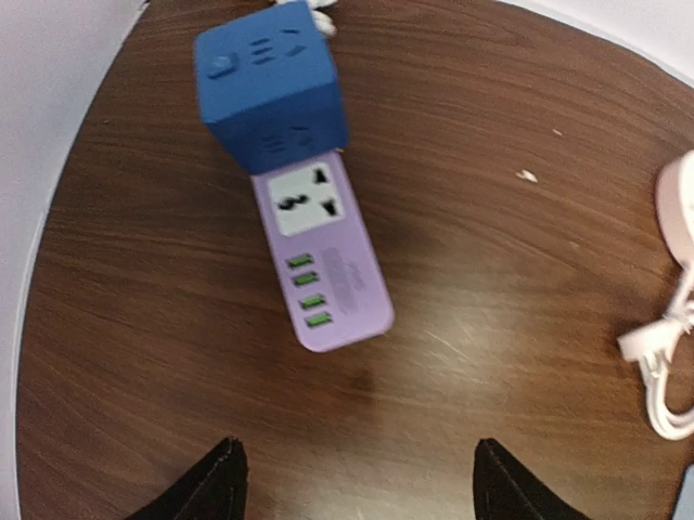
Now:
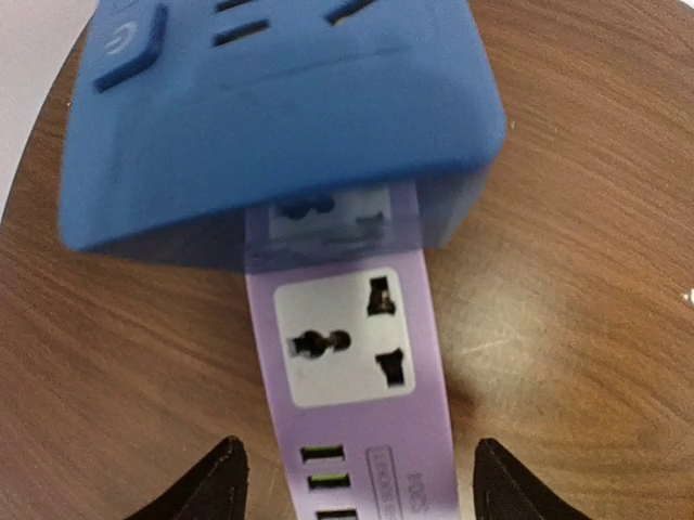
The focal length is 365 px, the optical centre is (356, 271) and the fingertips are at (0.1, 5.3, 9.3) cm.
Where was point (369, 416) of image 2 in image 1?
[322, 234]
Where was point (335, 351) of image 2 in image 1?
[300, 204]
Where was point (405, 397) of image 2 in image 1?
[339, 221]
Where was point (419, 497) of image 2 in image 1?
[357, 279]
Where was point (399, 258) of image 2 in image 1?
[323, 156]
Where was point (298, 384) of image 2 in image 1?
[283, 223]
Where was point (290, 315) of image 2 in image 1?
[275, 192]
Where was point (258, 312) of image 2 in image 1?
[260, 192]
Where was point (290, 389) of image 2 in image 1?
[279, 227]
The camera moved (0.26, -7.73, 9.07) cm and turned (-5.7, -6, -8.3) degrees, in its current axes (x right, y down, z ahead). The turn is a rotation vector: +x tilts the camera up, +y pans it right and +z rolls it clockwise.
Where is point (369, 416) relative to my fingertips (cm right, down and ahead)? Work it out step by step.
Same point in image 1: (322, 234)
Lens distortion: small
Corrected for the turn = (322, 234) rotated by (5.7, 6, 8.3) degrees = (368, 195)
Disparity in y = 195 − 416 = -221 px
Pixels from centre = 195 − 271 = -76 px
Depth = (focal length × move down − pixels from centre × move ahead) / disparity = (365 × (-7.73) − (-76) × 9.07) / (-221) = (-2821.45 − (-689.32)) / (-221) = -2132.13 / (-221) = 9.6 cm
Right of the camera ≈ 0.4 cm
Down from the camera ≈ 4.0 cm
Offset = (right, down, depth) − fingertips = (0.4, 4.0, 9.6) − (0.1, 5.3, 9.3) = (0.3, -1.3, 0.3) cm
Between the fingers? maybe
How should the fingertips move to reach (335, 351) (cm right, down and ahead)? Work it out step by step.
Same point in image 1: (300, 204)
Lens distortion: small
Corrected for the turn = (300, 204) rotated by (5.7, 6, 8.3) degrees = (351, 162)
Disparity in y = 162 − 351 = -189 px
Pixels from centre = 162 − 271 = -109 px
Depth = (focal length × move down − pixels from centre × move ahead) / disparity = (365 × (-7.73) − (-109) × 9.07) / (-189) = (-2821.45 − (-988.63)) / (-189) = -1832.82 / (-189) = 9.7 cm
Right of the camera = (x − centre x) × depth / focal length = (335 − 356) × 9.7 / 365 = -0.6 cm
Down from the camera = (y − centre y) × depth / focal length = (351 − 271) × 9.7 / 365 = 2.1 cm
Offset = (right, down, depth) − fingertips = (-0.6, 2.1, 9.7) − (0.1, 5.3, 9.3) = (-0.7, -3.2, 0.4) cm
Between the fingers? no
